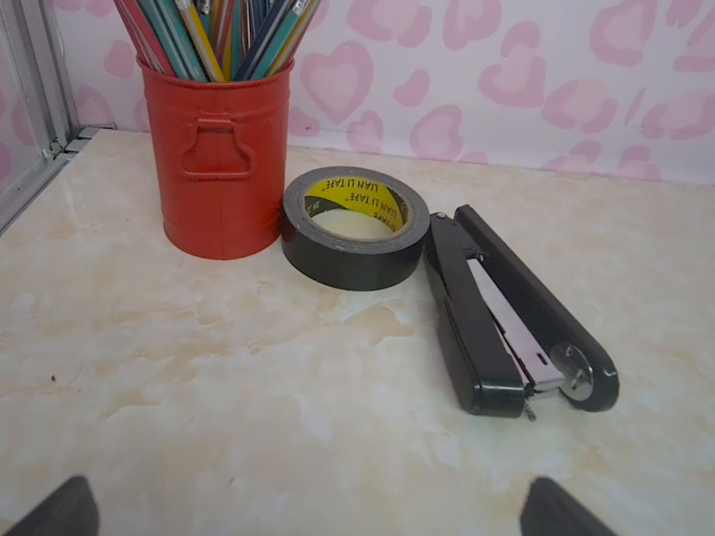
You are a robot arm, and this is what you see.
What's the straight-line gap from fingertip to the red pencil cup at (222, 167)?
8.1in.

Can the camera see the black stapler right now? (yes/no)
Yes.

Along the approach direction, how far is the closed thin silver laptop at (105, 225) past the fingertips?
No closed thin silver laptop visible.

